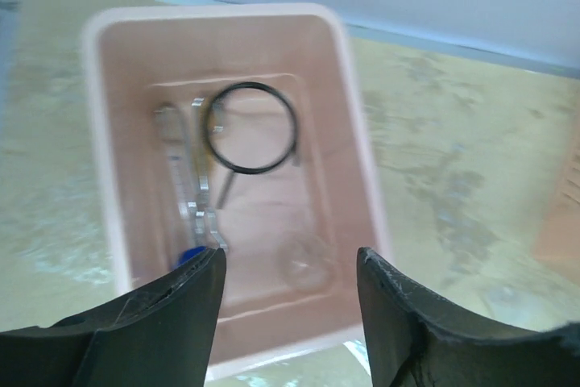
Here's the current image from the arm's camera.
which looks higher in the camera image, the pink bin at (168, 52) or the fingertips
The pink bin at (168, 52)
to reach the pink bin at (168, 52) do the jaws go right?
No
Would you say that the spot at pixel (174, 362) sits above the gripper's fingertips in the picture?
No
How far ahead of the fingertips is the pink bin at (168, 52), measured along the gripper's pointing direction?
23.0 cm
